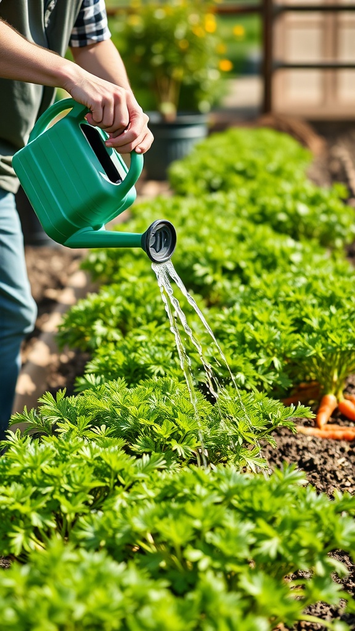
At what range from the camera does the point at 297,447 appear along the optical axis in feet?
8.50

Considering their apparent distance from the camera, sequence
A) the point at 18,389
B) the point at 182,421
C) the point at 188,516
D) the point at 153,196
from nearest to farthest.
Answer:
1. the point at 188,516
2. the point at 182,421
3. the point at 18,389
4. the point at 153,196

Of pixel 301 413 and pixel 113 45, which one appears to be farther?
pixel 113 45

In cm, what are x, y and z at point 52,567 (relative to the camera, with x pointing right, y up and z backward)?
(-24, -49, -140)

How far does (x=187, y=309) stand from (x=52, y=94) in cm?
100

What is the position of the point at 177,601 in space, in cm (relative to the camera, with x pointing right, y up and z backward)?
(0, -54, -136)

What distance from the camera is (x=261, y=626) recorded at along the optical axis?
133 centimetres

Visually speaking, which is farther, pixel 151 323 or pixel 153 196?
pixel 153 196

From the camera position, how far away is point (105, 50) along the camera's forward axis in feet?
8.26

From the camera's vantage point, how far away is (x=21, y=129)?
98.2 inches

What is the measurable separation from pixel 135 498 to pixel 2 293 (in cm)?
110

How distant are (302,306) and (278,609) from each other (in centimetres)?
157

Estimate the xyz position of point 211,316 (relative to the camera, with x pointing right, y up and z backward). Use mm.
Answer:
(138, -4, -2896)

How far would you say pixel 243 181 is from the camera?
17.1ft

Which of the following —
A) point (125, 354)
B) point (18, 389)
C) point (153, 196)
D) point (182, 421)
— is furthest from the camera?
point (153, 196)

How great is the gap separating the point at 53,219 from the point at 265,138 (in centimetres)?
468

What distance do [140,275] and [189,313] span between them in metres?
0.56

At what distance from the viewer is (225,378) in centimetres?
247

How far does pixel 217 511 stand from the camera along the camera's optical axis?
157 cm

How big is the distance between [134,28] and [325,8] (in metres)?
2.61

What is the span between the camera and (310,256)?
11.4ft

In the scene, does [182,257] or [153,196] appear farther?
[153,196]

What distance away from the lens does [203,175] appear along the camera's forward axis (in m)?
5.31
